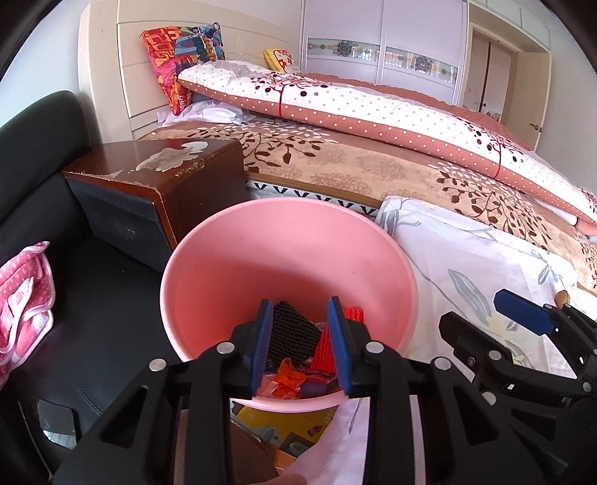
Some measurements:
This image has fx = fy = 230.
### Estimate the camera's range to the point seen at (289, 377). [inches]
Seen from the camera, the point seen at (289, 377) lies at a depth of 10.1 inches.

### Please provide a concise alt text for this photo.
A gripper is positioned in front of an open pink tub containing several items, with a bed in the background.

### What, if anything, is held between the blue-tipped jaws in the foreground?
Nothing appears to be held

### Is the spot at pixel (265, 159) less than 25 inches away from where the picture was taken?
Yes.

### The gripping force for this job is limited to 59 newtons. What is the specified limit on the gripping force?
59 newtons

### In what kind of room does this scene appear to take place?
The scene appears to take place in a bedroom.

